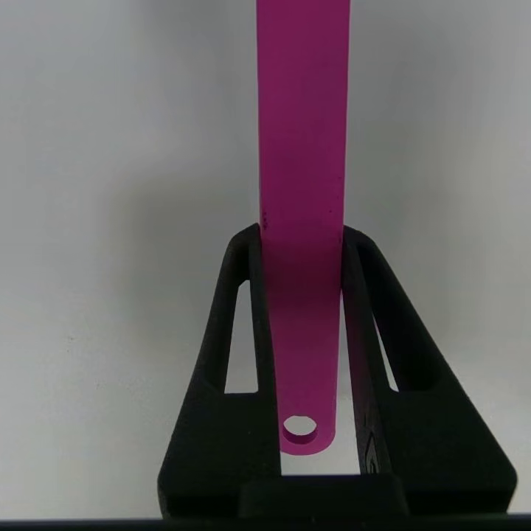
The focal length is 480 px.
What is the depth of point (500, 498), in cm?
6.4
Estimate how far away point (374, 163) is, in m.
0.153
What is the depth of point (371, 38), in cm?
15.0
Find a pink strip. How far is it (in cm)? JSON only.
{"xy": [302, 24], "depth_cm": 9.9}
